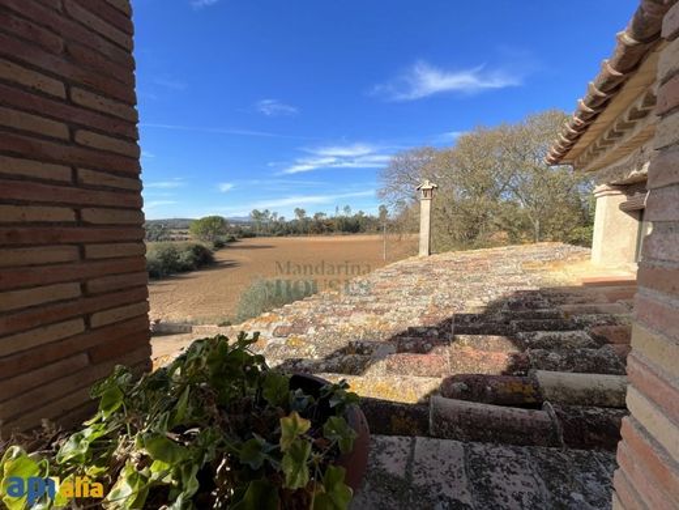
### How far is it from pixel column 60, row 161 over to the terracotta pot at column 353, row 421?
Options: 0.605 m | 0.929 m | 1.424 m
0.929 m

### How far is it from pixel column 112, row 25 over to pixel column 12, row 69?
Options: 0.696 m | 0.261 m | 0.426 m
0.261 m

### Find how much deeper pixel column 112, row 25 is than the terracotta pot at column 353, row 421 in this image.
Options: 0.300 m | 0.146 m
0.146 m

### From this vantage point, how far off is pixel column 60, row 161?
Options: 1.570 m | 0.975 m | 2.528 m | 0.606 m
0.975 m

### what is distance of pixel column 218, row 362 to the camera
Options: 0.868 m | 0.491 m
0.868 m

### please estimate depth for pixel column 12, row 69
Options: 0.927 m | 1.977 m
0.927 m

